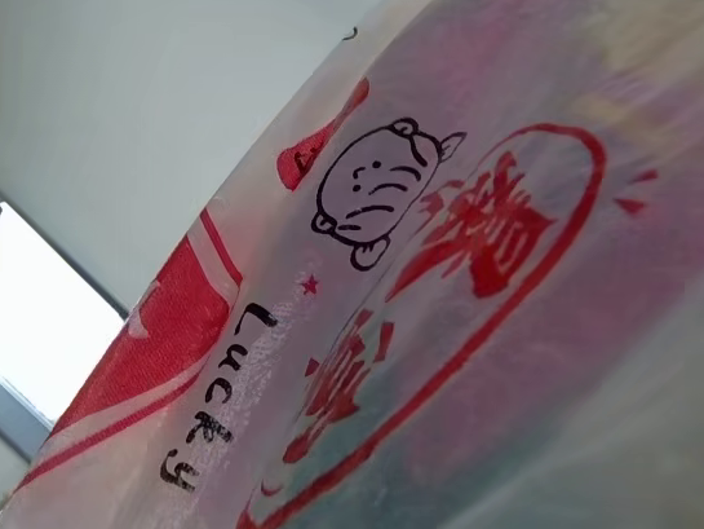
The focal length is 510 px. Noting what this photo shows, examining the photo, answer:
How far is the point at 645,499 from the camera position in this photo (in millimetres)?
83

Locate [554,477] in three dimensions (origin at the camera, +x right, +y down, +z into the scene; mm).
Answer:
(40, 42, 100)

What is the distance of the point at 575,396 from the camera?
0.307ft

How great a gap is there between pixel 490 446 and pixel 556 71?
91 mm

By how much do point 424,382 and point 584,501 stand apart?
4.5 centimetres

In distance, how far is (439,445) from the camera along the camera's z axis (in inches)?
3.79

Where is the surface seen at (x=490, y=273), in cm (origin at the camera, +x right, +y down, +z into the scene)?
(2.2, 0.1, 8.2)

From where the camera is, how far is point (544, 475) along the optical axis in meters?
0.101

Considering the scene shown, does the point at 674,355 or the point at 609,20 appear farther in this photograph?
the point at 609,20

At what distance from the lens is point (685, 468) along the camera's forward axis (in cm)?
7.9

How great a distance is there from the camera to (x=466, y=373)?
0.267 ft

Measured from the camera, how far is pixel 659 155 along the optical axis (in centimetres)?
9.3

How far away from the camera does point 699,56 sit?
0.092 m

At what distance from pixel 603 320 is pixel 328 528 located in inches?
3.04

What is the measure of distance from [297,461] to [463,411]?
39 mm

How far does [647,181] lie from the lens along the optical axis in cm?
9.0

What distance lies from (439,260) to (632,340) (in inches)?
1.96

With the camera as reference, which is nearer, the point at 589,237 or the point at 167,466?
the point at 589,237

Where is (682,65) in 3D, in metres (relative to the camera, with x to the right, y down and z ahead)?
(0.062, -0.037, 0.095)

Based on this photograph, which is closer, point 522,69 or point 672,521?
point 672,521

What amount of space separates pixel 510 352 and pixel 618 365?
2.03 inches
